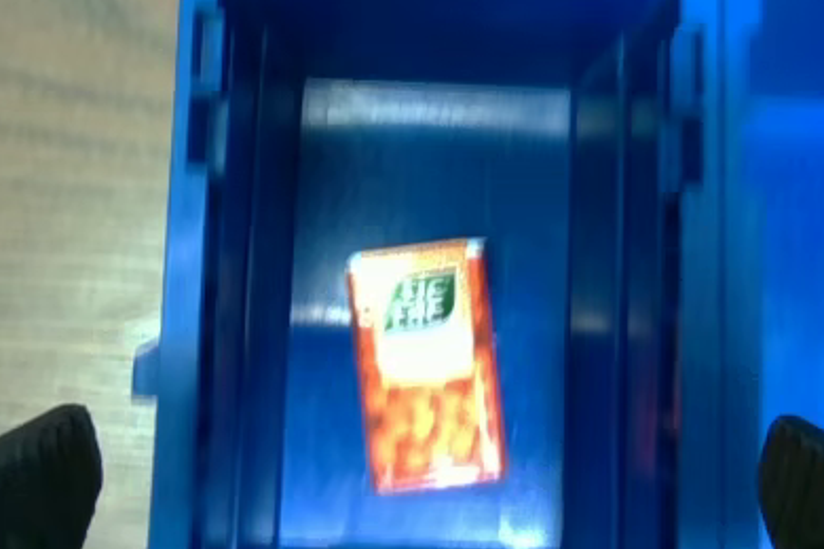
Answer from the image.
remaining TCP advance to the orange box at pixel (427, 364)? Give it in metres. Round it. approx. 0.07 meters
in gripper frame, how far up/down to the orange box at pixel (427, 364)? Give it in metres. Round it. down by 0.04 meters
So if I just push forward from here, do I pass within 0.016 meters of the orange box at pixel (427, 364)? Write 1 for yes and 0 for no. 0
